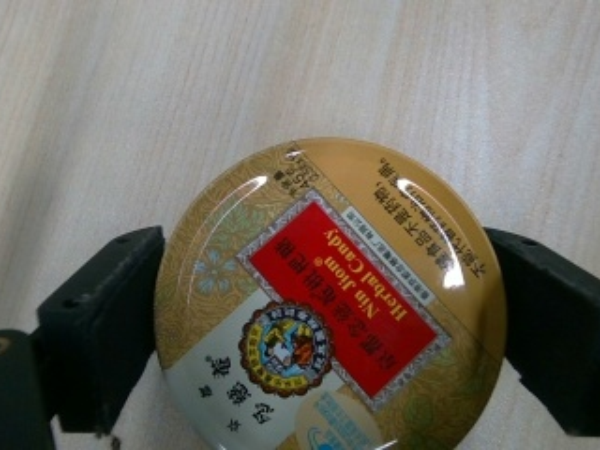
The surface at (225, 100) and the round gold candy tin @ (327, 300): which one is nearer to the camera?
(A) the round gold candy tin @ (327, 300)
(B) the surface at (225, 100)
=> A
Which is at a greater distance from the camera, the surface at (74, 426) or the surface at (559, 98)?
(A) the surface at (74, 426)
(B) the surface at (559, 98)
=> B
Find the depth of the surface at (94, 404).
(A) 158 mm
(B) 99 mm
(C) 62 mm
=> C
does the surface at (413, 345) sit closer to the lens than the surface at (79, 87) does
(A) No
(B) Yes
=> B
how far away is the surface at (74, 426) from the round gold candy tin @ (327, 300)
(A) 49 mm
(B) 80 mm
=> A
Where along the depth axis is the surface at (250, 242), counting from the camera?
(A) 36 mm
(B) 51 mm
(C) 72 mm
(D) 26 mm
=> C
